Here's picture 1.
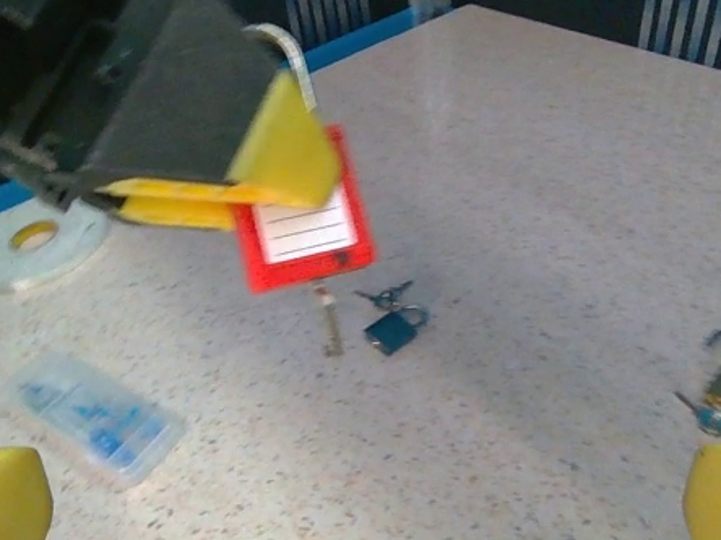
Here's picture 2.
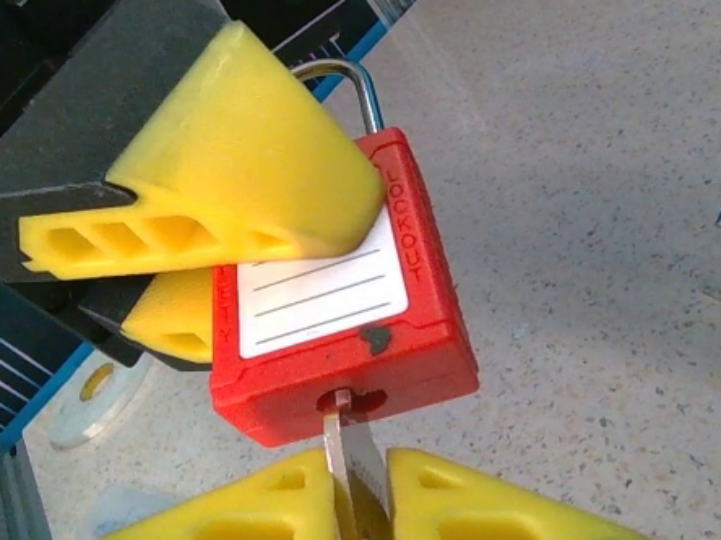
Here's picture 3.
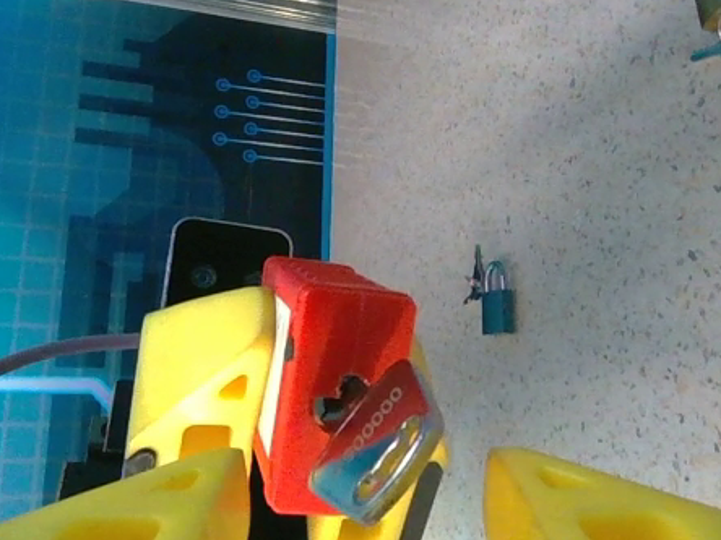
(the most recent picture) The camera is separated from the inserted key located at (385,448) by 3 inches.
